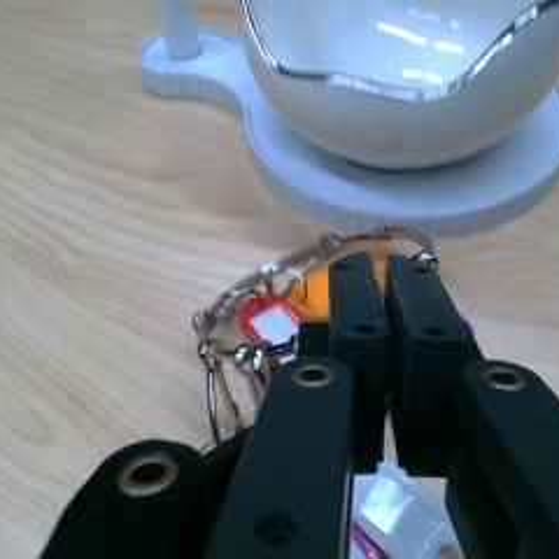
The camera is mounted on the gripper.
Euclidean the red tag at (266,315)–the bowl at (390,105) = 89 millimeters
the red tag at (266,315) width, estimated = 23 millimeters
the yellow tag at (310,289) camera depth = 207 millimeters
